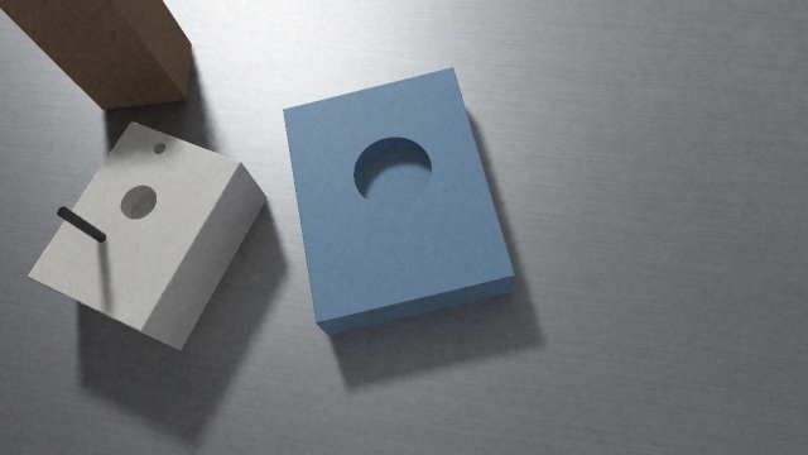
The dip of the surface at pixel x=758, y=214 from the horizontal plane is 0 deg.
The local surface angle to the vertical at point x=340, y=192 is 90 deg.
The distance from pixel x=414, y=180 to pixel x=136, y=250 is 0.129 m.
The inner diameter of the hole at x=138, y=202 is 0.017 m.
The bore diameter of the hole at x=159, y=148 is 0.006 m.
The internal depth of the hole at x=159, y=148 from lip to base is 0.004 m.
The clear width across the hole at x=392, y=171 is 0.037 m.
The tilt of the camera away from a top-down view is 24 deg.
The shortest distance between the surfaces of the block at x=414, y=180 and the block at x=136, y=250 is 0.019 m.
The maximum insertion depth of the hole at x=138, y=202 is 0.009 m.
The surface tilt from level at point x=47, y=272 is 0 deg.
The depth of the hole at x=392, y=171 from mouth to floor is 0.010 m.
